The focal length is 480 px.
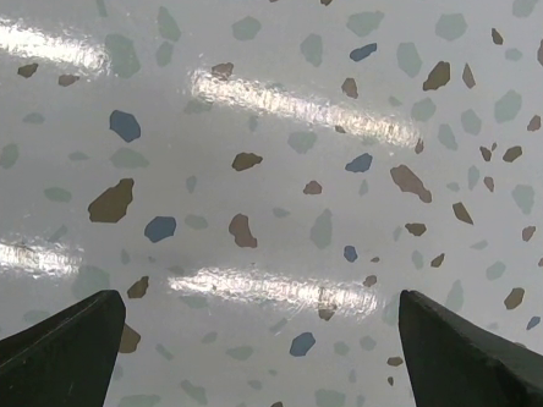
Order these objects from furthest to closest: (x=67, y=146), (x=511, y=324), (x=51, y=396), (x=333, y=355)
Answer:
(x=511, y=324), (x=333, y=355), (x=67, y=146), (x=51, y=396)

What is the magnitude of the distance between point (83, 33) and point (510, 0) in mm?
227

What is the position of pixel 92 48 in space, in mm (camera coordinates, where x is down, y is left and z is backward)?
(-70, 80, -218)

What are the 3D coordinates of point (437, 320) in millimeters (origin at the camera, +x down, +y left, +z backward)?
(28, -40, -112)

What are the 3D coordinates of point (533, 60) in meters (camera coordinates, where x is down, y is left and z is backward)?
(-0.083, -0.153, -0.275)

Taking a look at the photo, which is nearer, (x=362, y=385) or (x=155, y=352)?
(x=155, y=352)

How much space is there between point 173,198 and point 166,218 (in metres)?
0.01

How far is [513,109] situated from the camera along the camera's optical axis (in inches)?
10.82

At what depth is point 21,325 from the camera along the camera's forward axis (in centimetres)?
22.4

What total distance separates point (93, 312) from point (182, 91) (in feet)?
0.44

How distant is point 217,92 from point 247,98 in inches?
0.60

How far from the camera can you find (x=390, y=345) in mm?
274

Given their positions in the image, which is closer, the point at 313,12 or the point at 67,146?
the point at 67,146

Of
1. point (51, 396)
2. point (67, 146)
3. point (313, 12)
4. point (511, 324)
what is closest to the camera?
point (51, 396)

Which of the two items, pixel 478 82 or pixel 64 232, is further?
pixel 478 82

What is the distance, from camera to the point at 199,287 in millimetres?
243

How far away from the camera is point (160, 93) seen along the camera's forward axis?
22.8 cm

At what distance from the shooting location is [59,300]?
22.7 cm

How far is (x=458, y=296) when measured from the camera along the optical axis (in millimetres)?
281

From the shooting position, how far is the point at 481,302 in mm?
286

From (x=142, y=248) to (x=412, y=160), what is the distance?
15.1 centimetres

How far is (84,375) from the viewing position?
0.388ft

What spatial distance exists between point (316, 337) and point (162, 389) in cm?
8.6
